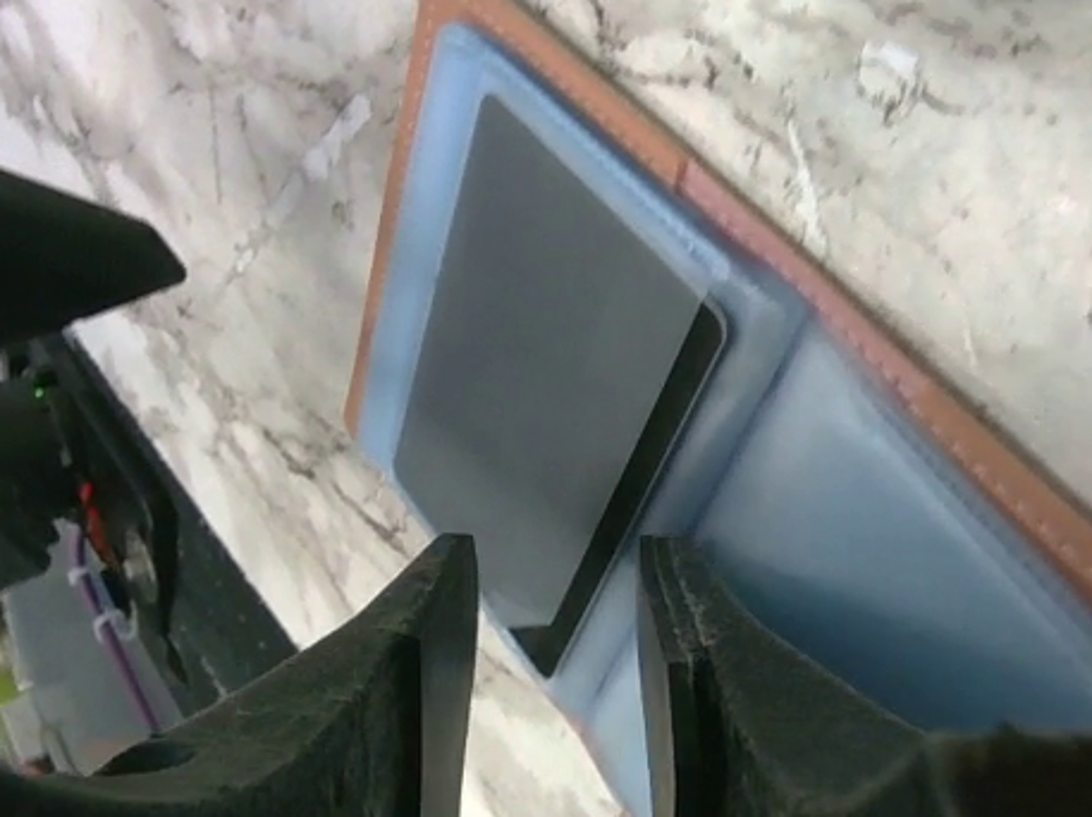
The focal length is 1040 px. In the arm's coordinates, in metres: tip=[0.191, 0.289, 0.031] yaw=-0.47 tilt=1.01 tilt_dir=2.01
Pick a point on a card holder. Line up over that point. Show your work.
Card holder: pixel (913, 557)
Going straight down, the gripper lands at: (613, 536)
Offset right in the image ≈ 0.049 m
Offset up in the image ≈ 0.014 m, ignoring height (the point only appears below the landing spot because of the viewpoint)
Image right, in the arm's axes = (cos(yaw), sin(yaw)) = (cos(-0.47), sin(-0.47)) = (0.892, -0.453)
Image up, in the arm's axes = (-sin(yaw), cos(yaw)) = (0.453, 0.892)
Move = offset right × image right + offset up × image up = 0.049 × (0.892, -0.453) + 0.014 × (0.453, 0.892) = (0.050, -0.010) m
New position = tip + move = (0.191, 0.289) + (0.050, -0.010) = (0.241, 0.279) m
Length of the move = √(0.050² + (-0.010)²) = 0.051 m
Lined up to begin with (within 0.02 m)? 0.051 ≥ 0.02, so no
